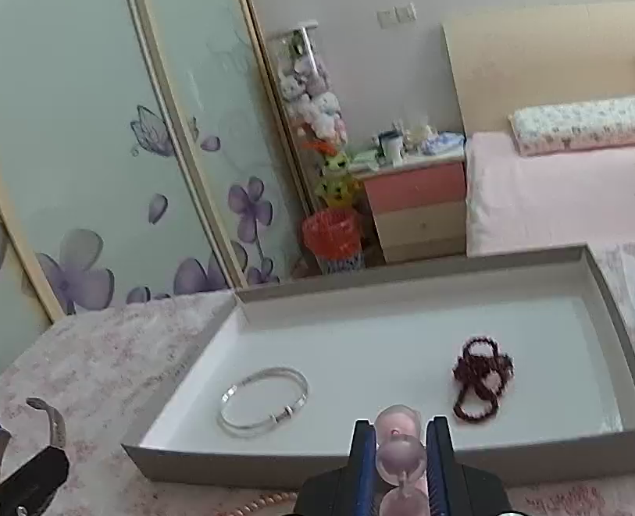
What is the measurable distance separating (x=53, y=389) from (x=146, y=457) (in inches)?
11.17

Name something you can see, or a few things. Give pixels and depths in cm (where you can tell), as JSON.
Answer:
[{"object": "thin silver bangle", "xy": [262, 400]}, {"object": "pink bead bracelet", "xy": [403, 471]}, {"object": "shallow grey box", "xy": [629, 369], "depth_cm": 22.4}]

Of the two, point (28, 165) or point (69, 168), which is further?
point (69, 168)

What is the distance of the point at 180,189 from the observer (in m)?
1.66

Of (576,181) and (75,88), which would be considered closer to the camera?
(75,88)

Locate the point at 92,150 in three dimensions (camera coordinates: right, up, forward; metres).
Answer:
(-0.671, 0.327, 1.293)

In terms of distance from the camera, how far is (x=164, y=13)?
1.60 m

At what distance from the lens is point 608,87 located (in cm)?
179.3

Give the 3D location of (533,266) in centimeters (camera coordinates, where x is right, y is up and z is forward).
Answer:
(17.4, -0.5, 36.5)

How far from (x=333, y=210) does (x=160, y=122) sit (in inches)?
38.67

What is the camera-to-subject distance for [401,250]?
217.9 cm

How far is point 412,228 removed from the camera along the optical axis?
6.938 ft

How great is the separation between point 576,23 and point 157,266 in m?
1.97

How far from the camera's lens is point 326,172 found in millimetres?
2266

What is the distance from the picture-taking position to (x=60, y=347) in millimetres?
604

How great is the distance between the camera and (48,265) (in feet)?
3.60

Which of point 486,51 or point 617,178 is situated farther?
point 486,51

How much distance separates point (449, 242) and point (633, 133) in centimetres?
93.1
